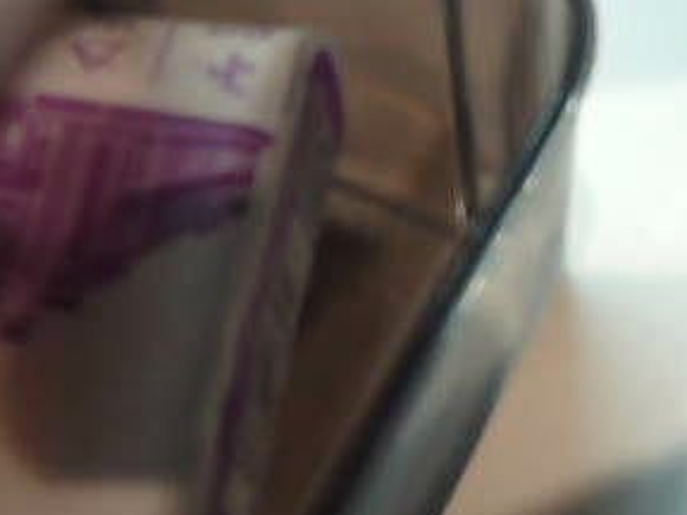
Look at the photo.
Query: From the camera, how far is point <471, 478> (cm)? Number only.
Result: 21.9
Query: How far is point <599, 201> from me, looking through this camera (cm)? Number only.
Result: 24.5
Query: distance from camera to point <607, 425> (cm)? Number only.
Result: 22.0
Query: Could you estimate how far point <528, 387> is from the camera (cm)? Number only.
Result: 22.7
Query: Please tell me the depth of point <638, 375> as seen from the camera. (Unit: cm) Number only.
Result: 22.4
